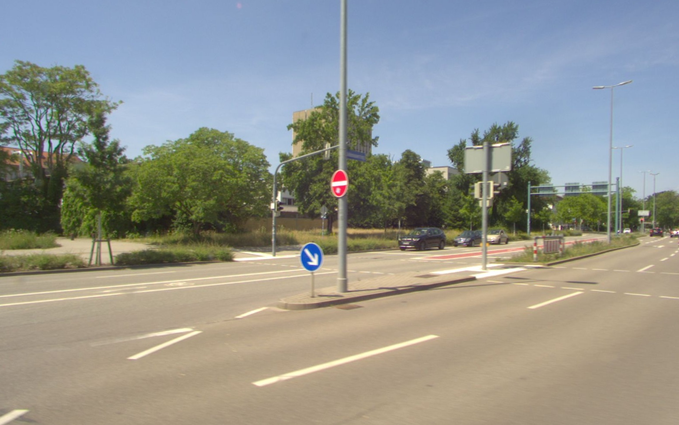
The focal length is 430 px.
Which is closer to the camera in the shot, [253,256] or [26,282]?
[26,282]

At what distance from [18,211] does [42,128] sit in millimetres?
8361

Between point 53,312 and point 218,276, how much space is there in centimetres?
678

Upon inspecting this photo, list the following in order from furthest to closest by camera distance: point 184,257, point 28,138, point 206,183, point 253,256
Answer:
point 28,138
point 206,183
point 253,256
point 184,257

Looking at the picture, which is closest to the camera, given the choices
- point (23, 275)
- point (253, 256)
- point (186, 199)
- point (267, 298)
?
point (267, 298)

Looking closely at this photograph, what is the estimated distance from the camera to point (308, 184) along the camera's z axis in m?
41.5

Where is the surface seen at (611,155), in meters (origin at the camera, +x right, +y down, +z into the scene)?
(21.28, -4.29, 33.41)

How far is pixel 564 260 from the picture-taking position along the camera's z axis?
18.9 metres

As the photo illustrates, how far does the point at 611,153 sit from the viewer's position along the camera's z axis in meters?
33.4

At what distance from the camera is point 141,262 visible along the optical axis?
19657 millimetres

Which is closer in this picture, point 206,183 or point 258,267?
point 258,267

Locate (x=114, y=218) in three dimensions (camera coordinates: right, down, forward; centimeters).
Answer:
(-1830, 48, 3480)

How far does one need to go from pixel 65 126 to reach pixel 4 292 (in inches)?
1440

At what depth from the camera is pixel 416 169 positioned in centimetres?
5954

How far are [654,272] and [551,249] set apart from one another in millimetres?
4967

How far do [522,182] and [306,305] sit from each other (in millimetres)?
69671

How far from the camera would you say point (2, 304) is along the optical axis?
932 centimetres

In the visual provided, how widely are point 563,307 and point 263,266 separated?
530 inches

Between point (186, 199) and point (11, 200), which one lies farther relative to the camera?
point (11, 200)

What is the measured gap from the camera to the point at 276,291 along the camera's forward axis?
1115cm

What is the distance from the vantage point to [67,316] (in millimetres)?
7755

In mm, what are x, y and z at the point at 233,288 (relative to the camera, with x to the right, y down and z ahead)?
(-2918, 2023, 11738)

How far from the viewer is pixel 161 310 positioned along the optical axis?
327 inches
